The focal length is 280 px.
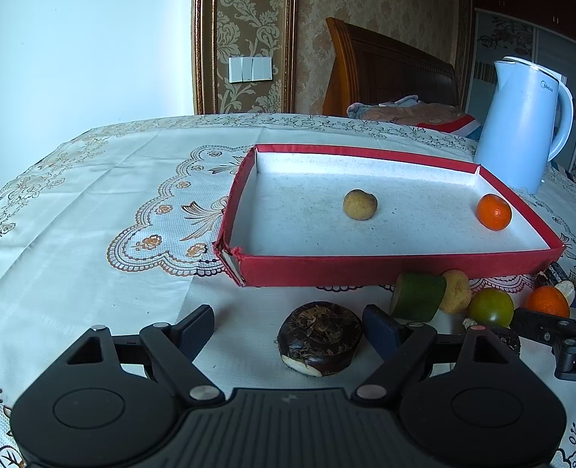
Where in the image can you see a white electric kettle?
(522, 129)

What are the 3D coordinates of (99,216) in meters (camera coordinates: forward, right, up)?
(0.249, -0.196, 0.019)

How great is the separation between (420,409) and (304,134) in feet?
1.54

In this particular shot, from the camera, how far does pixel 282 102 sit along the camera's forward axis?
1017mm

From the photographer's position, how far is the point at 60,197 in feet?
0.93

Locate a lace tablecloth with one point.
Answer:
[101, 216]

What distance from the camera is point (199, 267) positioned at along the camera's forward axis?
0.20 metres

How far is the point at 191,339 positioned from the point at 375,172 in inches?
11.58

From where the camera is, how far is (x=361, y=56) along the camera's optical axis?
1099mm

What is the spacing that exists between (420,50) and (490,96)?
194.5 centimetres

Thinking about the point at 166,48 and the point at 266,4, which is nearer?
the point at 166,48

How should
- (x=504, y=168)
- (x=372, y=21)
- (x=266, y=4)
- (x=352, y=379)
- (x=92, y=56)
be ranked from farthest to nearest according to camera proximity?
(x=372, y=21)
(x=266, y=4)
(x=92, y=56)
(x=504, y=168)
(x=352, y=379)

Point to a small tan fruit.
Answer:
(360, 204)

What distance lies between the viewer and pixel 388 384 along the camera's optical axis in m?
0.06

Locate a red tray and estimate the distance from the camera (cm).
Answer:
(367,271), 17.2 cm

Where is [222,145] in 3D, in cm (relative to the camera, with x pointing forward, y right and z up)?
(41.9, -10.2, 13.8)

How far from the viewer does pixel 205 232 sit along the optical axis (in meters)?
0.23

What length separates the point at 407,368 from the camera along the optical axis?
0.07m

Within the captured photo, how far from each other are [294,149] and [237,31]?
0.73 meters

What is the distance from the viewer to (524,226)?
0.24 metres

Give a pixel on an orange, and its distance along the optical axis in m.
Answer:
[493, 212], 0.242 m

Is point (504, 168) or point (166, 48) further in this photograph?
point (166, 48)

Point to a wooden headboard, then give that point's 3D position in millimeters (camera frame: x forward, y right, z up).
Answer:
(386, 75), at (1265, 513, 831)
